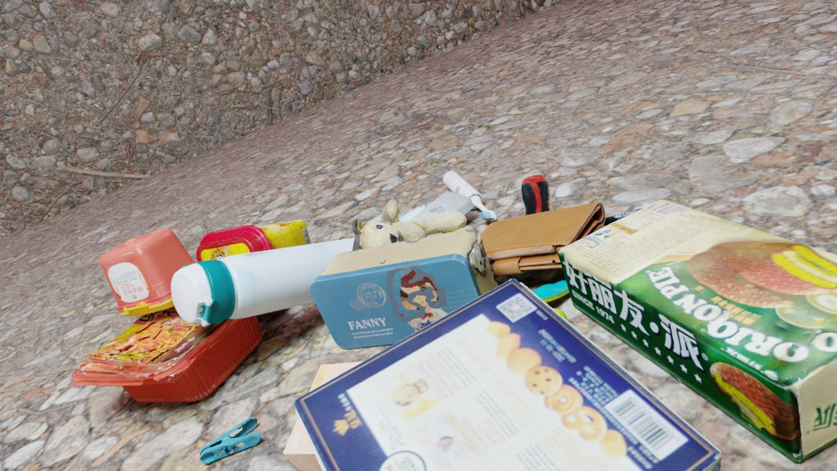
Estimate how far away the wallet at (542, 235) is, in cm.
60.9
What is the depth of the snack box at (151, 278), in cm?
68.3
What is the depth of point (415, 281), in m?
0.555
